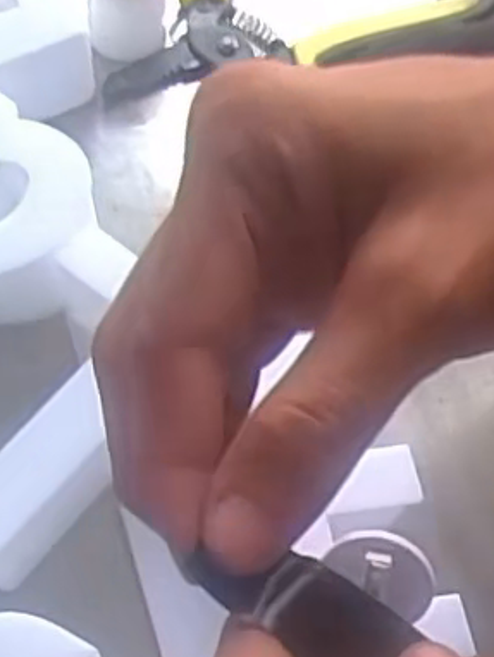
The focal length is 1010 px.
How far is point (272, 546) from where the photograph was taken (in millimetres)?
164

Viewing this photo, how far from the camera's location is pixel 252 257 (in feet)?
0.572

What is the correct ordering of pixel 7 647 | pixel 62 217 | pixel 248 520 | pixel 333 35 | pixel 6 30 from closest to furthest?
pixel 248 520, pixel 7 647, pixel 62 217, pixel 6 30, pixel 333 35

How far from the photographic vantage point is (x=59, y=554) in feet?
1.106

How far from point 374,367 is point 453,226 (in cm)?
2.7

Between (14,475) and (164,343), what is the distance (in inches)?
6.11

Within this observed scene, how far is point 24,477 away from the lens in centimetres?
31.0

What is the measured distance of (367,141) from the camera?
0.567 feet

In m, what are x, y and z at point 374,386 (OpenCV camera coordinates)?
(0.020, 0.009, 0.165)

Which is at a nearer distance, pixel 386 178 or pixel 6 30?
pixel 386 178

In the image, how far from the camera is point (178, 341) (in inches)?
6.79

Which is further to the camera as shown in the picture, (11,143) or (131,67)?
(131,67)

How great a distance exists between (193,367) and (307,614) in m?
0.049

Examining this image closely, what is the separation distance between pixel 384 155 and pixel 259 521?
64 mm

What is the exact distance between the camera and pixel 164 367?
0.567 ft

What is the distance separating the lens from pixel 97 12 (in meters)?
0.411

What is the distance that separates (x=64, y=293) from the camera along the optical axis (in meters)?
0.364

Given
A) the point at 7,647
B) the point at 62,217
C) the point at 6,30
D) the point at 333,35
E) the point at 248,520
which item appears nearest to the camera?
the point at 248,520

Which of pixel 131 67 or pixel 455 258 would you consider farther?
pixel 131 67

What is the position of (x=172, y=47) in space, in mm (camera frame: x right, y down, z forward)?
(-32, -119, 437)

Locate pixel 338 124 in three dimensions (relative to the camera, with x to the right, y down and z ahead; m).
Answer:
(0.015, -0.034, 0.173)

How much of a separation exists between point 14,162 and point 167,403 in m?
0.210

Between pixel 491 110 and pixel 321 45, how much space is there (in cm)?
26.7
